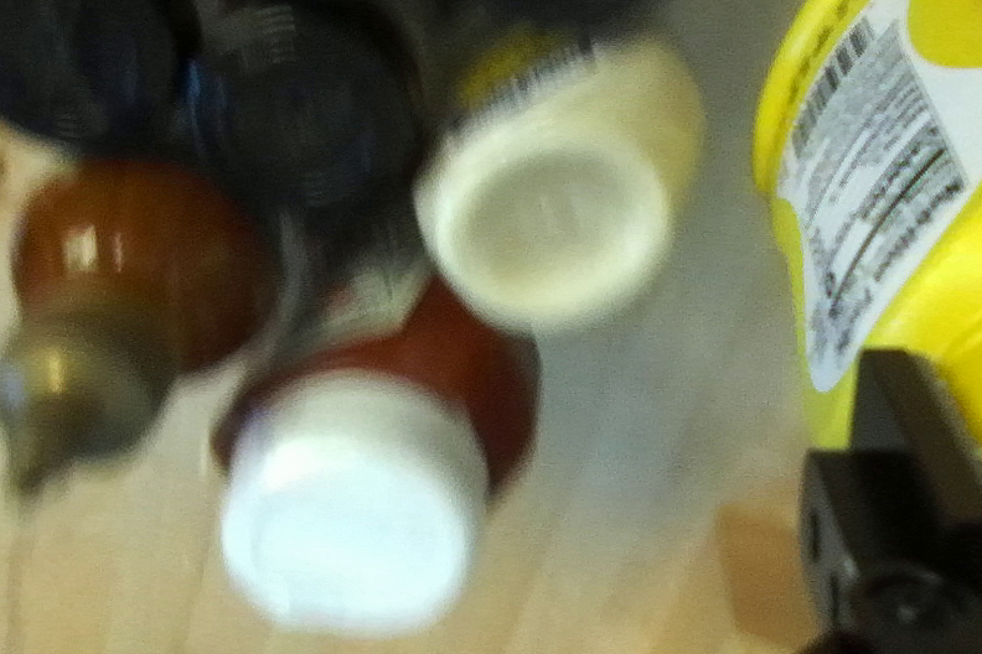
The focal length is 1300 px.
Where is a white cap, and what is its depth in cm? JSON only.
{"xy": [362, 472], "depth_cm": 24.9}
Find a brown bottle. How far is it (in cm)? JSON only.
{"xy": [139, 263], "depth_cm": 25.3}
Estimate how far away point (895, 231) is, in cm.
16.8
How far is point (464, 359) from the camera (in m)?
0.276
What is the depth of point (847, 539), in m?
0.141
